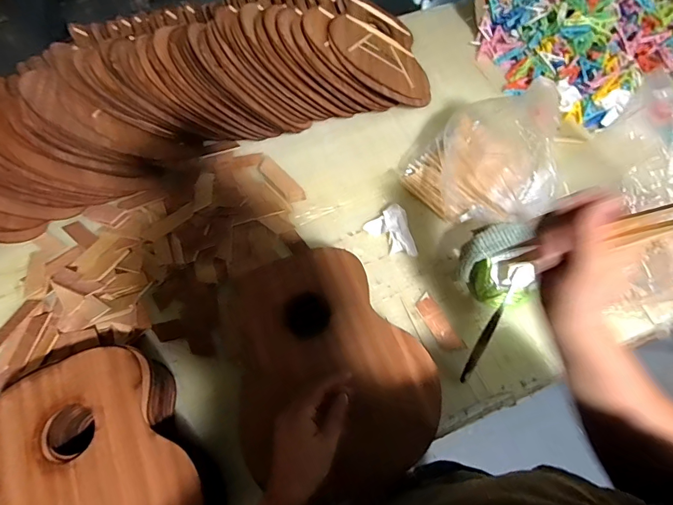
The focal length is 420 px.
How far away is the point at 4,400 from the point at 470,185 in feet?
2.48

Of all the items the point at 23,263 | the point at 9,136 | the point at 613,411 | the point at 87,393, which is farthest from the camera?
the point at 23,263

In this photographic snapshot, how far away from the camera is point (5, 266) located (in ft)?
2.39

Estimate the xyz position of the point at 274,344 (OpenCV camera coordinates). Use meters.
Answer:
(-0.082, 0.120, 0.546)

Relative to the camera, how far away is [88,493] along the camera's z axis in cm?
47.0

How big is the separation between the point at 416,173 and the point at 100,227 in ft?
1.90

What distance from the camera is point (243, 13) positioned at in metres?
0.76

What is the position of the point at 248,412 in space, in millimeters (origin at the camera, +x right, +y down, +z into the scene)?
(-107, 193, 501)

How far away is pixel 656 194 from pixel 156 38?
0.79 meters

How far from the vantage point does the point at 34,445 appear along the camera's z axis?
49.7cm

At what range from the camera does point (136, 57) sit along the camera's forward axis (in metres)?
0.69

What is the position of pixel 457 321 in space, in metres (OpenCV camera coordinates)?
(0.192, 0.110, 0.662)

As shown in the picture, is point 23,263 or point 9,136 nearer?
point 9,136

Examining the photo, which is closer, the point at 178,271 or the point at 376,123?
the point at 178,271

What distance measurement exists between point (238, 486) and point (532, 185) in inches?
25.91

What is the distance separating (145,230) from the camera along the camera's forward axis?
2.364 feet

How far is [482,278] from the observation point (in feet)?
2.06

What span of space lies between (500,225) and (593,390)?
289mm

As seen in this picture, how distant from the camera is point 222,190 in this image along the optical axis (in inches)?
30.01

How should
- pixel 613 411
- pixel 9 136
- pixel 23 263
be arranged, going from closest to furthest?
pixel 613 411, pixel 9 136, pixel 23 263

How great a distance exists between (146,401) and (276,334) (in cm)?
17.9

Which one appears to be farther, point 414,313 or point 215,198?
point 215,198

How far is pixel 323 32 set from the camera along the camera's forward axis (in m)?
0.79
